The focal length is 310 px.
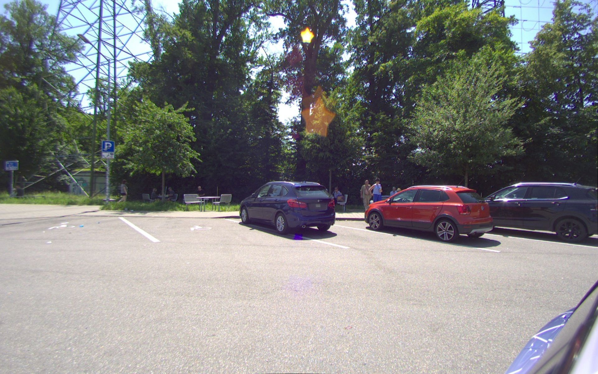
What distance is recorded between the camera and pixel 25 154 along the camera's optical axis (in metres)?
26.7

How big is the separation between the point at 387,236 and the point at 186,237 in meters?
5.65

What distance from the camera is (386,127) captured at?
30461 millimetres

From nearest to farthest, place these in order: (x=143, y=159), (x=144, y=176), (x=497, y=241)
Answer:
(x=497, y=241)
(x=143, y=159)
(x=144, y=176)

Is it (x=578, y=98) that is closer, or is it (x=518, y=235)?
(x=518, y=235)

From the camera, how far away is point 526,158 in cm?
2050

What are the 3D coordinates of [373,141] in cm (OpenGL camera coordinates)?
(652, 335, -2563)

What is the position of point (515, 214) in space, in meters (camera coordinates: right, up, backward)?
(6.72, -0.90, -9.42)

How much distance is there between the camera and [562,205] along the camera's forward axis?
8.57 m

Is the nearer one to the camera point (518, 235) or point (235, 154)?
point (518, 235)

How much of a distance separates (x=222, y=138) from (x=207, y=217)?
13885 millimetres

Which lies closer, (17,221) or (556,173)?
(17,221)

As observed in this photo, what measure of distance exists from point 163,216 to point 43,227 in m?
4.26

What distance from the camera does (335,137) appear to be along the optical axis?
17.9 meters

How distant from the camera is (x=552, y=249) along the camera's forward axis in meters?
7.18

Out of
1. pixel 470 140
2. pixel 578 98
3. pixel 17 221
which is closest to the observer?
pixel 17 221

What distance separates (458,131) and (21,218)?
20.8m

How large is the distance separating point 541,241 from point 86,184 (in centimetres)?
4298

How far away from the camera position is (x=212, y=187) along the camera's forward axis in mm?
30301

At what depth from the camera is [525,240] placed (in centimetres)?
834

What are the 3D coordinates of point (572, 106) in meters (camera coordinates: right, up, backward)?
(20.71, 5.51, -23.09)

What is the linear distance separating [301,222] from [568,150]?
69.1 ft

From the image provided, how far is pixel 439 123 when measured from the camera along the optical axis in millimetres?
18337
